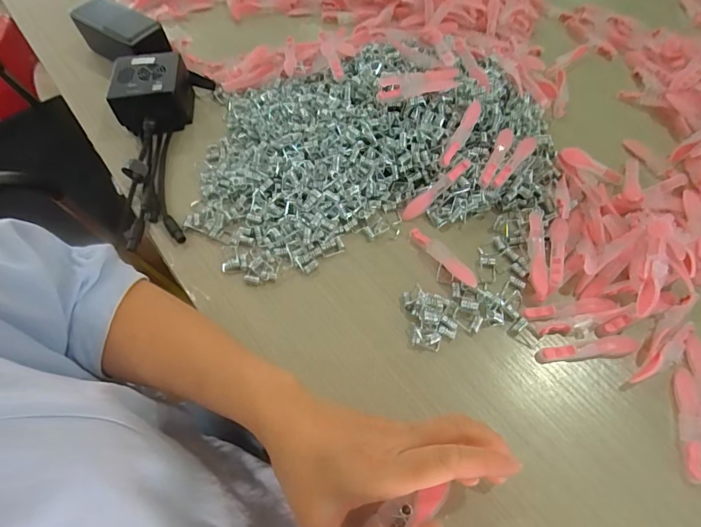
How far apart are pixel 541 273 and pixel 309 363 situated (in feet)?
0.686

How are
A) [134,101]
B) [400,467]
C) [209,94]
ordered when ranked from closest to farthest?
[400,467] < [134,101] < [209,94]

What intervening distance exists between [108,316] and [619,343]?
0.385m

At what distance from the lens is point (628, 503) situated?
0.864 feet

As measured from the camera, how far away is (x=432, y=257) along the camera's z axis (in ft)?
1.169

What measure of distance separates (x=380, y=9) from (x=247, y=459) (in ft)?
1.976

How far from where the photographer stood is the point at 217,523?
274 mm

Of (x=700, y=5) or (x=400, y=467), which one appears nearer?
(x=400, y=467)

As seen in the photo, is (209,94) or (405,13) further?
(405,13)

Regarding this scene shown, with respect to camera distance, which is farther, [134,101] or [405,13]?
[405,13]

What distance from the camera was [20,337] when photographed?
24.2 cm

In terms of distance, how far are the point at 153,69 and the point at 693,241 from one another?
56.4 cm

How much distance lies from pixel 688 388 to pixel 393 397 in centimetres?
21.4

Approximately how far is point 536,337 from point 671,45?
0.437 m

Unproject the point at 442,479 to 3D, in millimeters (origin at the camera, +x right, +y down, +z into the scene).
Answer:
(51, 119, 221)

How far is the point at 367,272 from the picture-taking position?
1.176 feet

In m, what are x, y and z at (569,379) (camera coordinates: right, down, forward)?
(0.166, 0.088, 0.306)

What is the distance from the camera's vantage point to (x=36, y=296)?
24.9cm

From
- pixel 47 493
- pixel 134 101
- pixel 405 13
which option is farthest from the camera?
pixel 405 13

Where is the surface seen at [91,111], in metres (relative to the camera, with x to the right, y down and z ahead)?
(-0.315, -0.184, 0.487)

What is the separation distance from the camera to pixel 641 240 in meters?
0.337

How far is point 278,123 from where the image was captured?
428mm

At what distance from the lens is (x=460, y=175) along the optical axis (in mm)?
377
